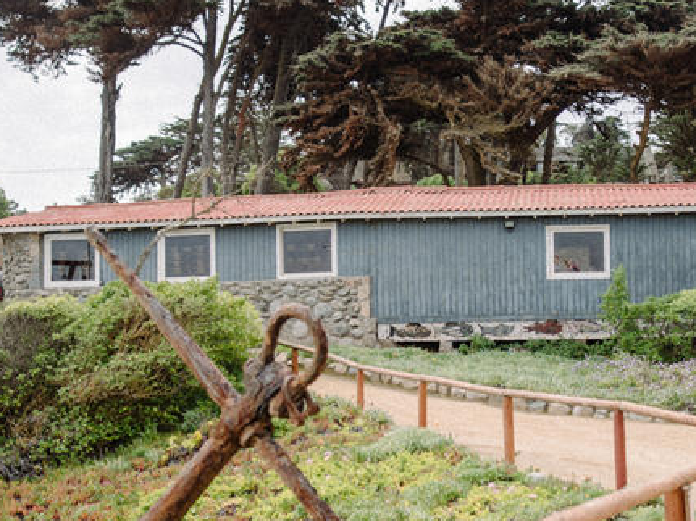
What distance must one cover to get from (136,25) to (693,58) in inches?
625

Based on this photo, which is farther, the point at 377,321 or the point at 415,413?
the point at 377,321

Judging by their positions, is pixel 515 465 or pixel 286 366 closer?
pixel 286 366

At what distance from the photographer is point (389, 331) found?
792 inches

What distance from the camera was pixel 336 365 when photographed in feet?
54.7

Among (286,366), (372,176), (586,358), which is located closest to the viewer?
(286,366)

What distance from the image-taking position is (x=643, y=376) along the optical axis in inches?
573

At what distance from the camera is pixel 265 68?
3085cm

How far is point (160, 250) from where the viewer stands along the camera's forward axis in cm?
2177

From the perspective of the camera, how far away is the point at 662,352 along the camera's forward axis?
16.8 metres

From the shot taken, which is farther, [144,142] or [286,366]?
[144,142]

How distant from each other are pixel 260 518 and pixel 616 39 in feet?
64.1

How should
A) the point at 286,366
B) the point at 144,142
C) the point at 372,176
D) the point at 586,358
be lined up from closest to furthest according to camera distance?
1. the point at 286,366
2. the point at 586,358
3. the point at 372,176
4. the point at 144,142

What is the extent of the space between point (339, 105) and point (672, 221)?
10322mm

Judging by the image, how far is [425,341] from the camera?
20001mm

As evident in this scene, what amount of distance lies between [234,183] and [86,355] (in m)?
17.7

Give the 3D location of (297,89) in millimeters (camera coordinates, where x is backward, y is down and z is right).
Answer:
(-26966, -5063, -1408)

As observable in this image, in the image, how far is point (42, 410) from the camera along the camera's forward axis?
12.3 metres

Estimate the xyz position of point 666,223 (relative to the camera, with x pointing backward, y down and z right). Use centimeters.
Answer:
(-1923, -84, 723)

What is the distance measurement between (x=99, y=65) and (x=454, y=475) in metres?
24.4

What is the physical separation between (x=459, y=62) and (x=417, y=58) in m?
1.21

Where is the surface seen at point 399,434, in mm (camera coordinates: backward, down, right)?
(-9859, 2015, 606)

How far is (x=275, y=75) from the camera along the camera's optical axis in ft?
102
